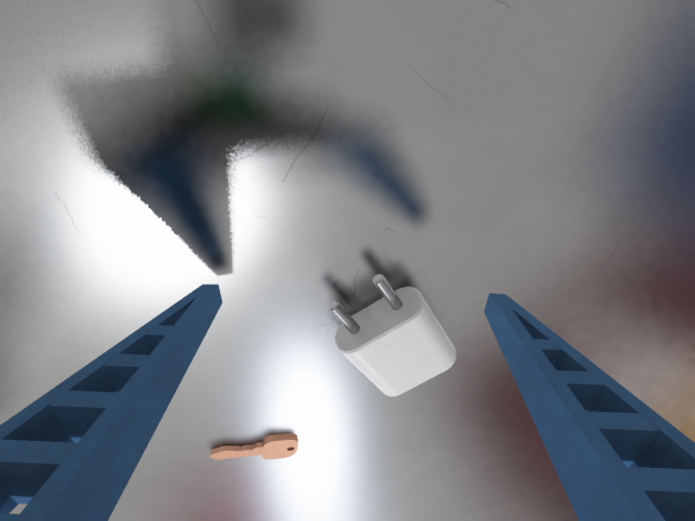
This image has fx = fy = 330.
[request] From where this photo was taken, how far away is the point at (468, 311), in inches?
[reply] Approx. 5.9 inches.
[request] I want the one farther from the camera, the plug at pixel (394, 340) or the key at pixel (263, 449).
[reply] The key.
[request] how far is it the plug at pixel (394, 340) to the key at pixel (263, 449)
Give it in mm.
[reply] Approx. 107 millimeters.
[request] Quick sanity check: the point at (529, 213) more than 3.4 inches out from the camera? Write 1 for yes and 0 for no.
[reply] 1
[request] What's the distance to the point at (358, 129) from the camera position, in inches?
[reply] Approx. 3.7 inches.
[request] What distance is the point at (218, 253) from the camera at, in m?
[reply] Approx. 0.107 meters.
